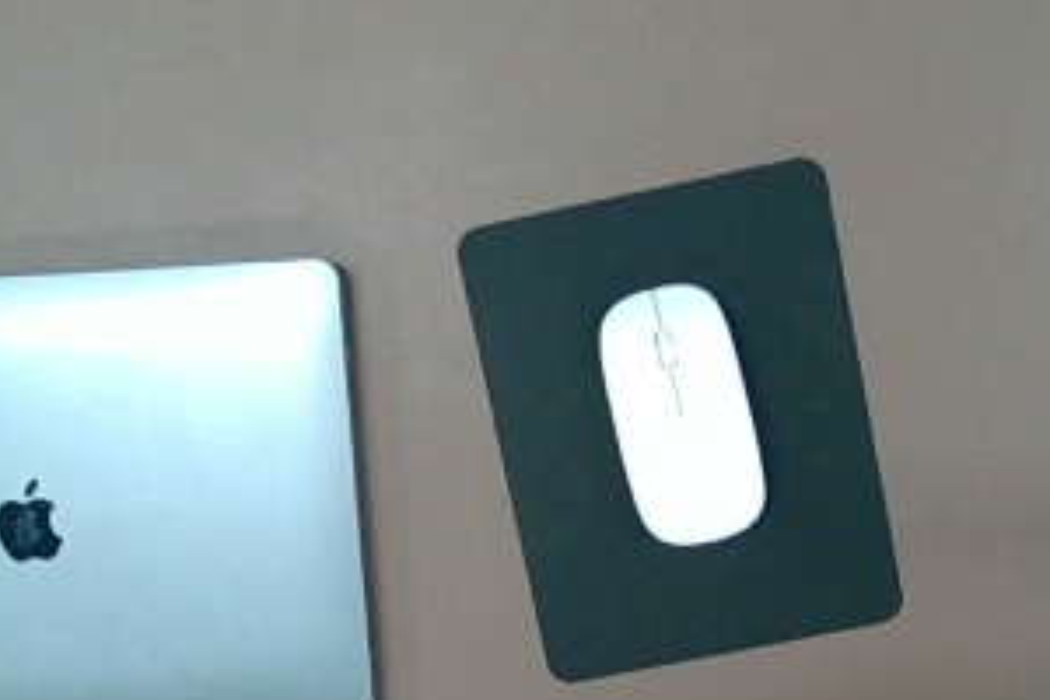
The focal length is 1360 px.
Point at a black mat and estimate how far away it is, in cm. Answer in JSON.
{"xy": [705, 617], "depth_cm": 62.0}
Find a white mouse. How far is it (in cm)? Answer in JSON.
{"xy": [680, 414], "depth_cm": 58.8}
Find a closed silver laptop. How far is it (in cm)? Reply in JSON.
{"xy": [22, 502], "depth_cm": 61.0}
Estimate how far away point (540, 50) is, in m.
0.58
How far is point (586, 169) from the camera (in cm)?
59.1
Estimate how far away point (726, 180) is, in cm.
59.0
